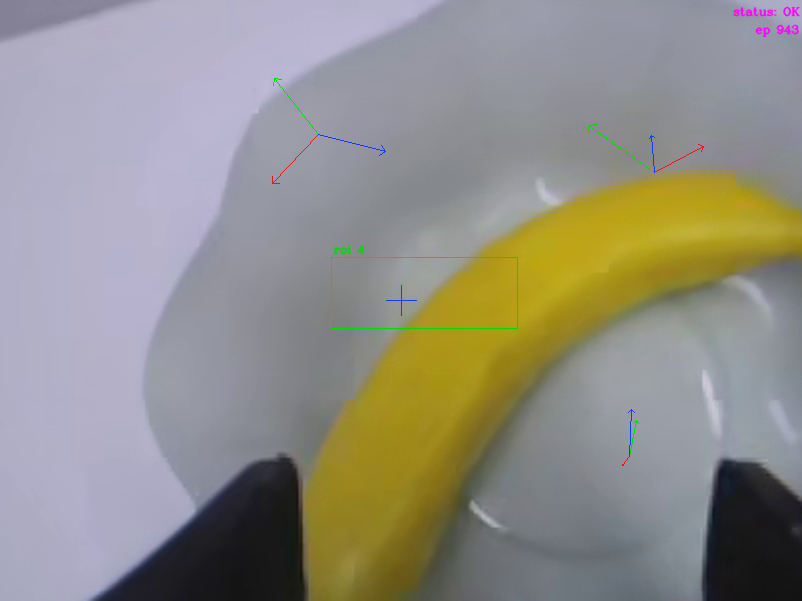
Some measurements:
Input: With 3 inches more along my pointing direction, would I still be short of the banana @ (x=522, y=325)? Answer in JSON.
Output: {"value": true}
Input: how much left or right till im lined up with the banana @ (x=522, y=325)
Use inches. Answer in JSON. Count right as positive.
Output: {"right_in": 0.3}
